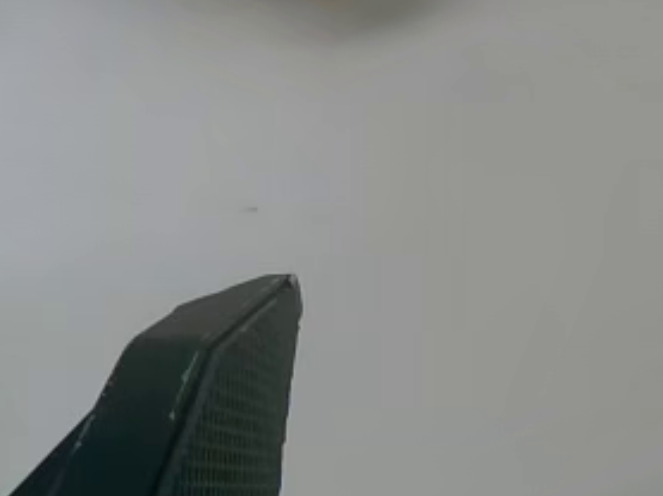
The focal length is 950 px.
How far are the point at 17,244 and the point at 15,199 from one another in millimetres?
17

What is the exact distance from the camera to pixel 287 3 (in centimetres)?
32.8

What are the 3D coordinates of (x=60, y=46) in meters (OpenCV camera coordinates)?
(-0.091, -0.069, 0.335)

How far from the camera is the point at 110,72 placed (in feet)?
1.069

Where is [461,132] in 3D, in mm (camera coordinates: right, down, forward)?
(41, -36, 290)

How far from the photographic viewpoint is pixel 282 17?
12.80 inches

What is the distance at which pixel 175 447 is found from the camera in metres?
0.070

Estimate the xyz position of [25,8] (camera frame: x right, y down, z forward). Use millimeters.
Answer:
(-106, -85, 346)

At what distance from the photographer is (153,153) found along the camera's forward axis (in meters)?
0.306

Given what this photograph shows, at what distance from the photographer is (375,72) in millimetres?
307

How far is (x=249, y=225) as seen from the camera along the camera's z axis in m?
0.285

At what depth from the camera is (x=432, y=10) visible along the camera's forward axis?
316 mm

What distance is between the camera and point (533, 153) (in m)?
0.281
